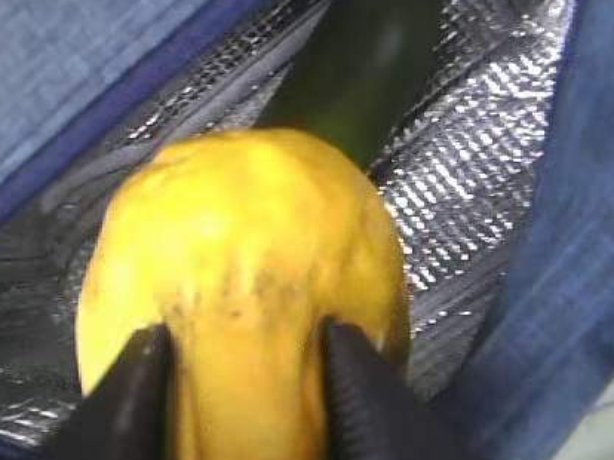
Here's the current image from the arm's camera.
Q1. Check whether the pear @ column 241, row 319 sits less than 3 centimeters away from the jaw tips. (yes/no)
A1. yes

